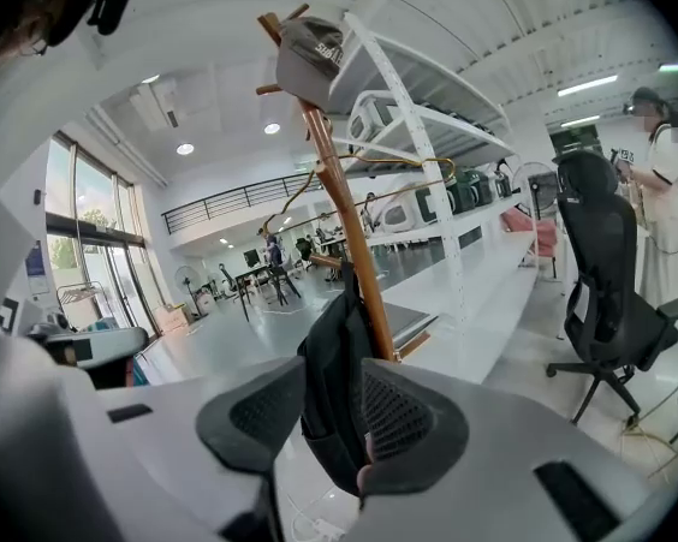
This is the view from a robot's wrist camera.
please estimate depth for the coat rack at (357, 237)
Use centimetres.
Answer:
30 cm
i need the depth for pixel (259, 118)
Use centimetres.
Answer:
418 cm
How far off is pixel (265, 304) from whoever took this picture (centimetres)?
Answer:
323 cm
